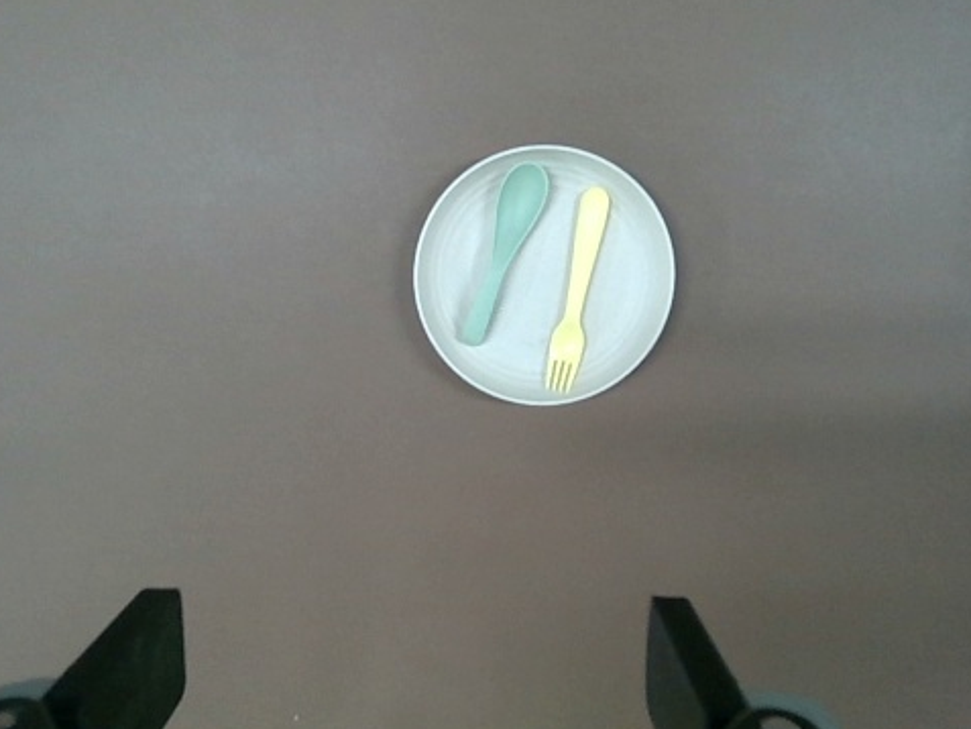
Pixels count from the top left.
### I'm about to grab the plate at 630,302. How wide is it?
20.3 centimeters

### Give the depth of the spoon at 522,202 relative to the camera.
61.1 centimeters

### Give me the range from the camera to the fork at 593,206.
61.2 centimeters

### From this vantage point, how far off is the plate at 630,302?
62.7 centimeters

